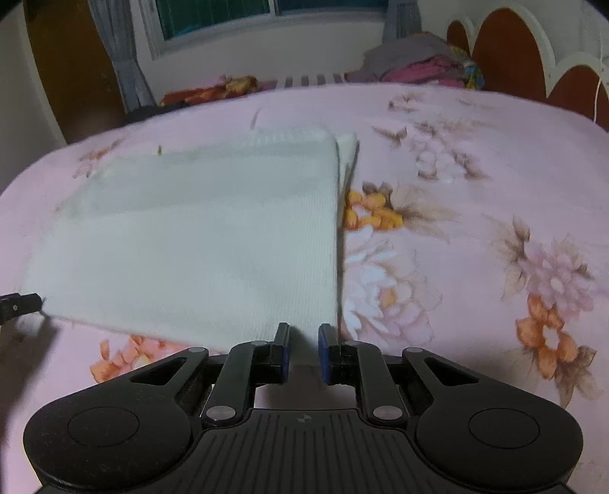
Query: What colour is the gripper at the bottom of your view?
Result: Black
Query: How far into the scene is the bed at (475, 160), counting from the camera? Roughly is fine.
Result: Its depth is about 11 in.
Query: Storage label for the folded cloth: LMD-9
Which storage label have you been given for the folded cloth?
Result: The folded cloth's storage label is LMD-9.
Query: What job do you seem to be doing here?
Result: Folding a cloth
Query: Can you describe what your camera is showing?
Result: A pale folded cloth lies on a pink floral bedspread in front of a black gripper, with a window, curtains and some bunched-up fabrics in the background.
